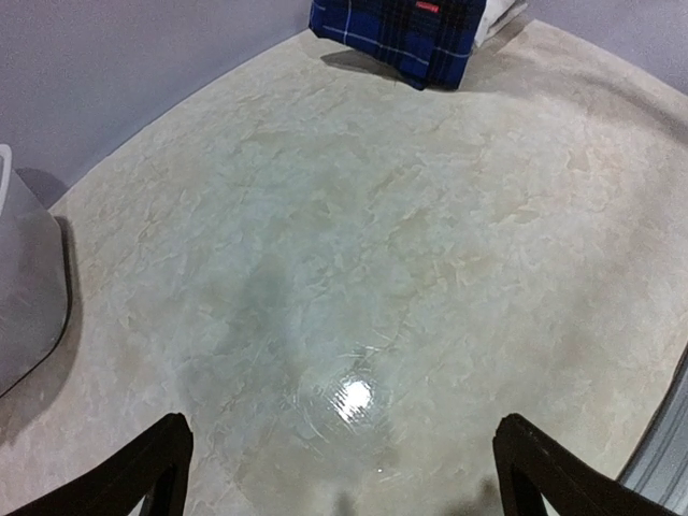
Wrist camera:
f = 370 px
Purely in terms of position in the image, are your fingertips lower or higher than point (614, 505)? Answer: The fingertips are higher in the image.
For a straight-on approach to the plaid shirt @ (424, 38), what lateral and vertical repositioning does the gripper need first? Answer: Just 0.096m to the right and 0.160m up.
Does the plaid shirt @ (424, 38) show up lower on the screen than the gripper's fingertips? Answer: No.
